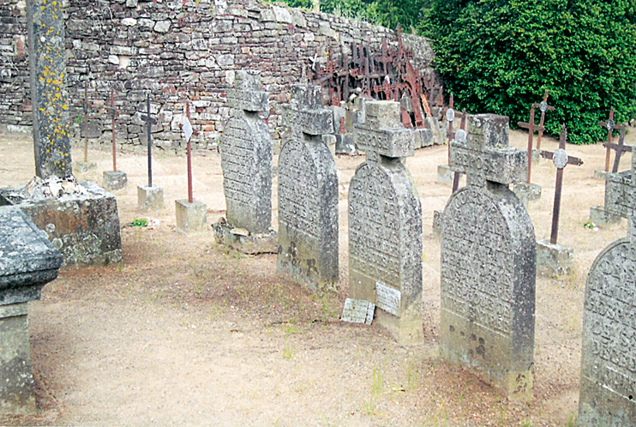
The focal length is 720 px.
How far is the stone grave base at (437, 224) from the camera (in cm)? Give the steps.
Edge pixels: (438, 210), (436, 235)
Physical span ≈ 33.8 cm
Span in the image = √((438 - 436)² + (235 - 210)²) = 25 px
Distance from the camera = focal length × physical span / span in the image = 720 × 33.8 / 25 = 973.4 cm
